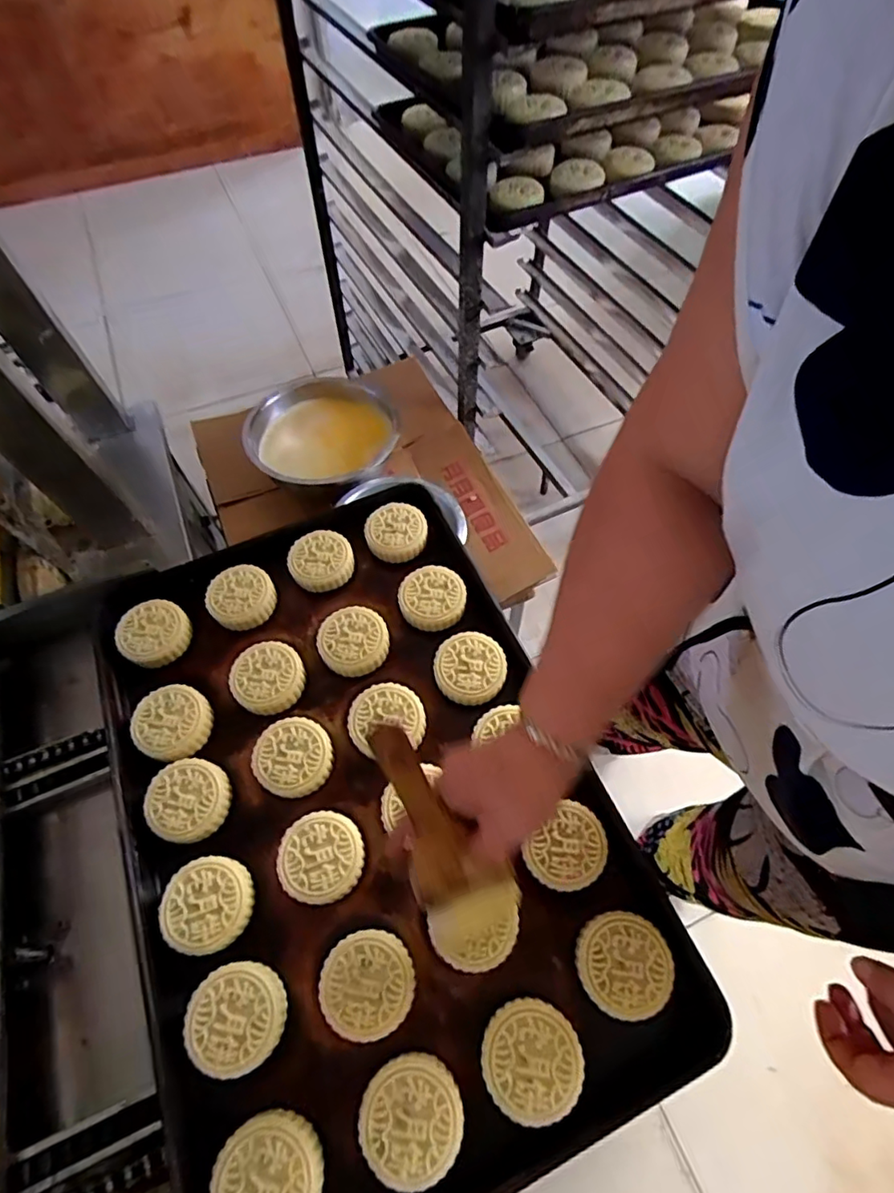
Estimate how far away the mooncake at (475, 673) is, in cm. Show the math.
Edges: (470, 631), (470, 707)
Physical size ≈ 7.6 cm
Apparent size = 707 - 631 = 76 px
Focal length ≈ 560 px
Distance from the camera = focal length × physical size / apparent size = 560 × 7.6 / 76 = 56.0 cm
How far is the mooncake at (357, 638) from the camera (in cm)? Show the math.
Edges: (316, 642), (390, 642)
Physical size ≈ 7.8 cm
Apparent size = 390 - 316 = 74 px
Distance from the camera = focal length × physical size / apparent size = 560 × 7.8 / 74 = 59.0 cm
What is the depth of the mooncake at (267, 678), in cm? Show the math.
Edges: (227, 679), (306, 679)
Physical size ≈ 8.0 cm
Apparent size = 306 - 227 = 79 px
Distance from the camera = focal length × physical size / apparent size = 560 × 8.0 / 79 = 56.7 cm
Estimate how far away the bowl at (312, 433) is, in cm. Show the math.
Edges: (242, 435), (400, 435)
Physical size ≈ 24.6 cm
Apparent size = 400 - 242 = 158 px
Distance from the camera = focal length × physical size / apparent size = 560 × 24.6 / 158 = 87.2 cm
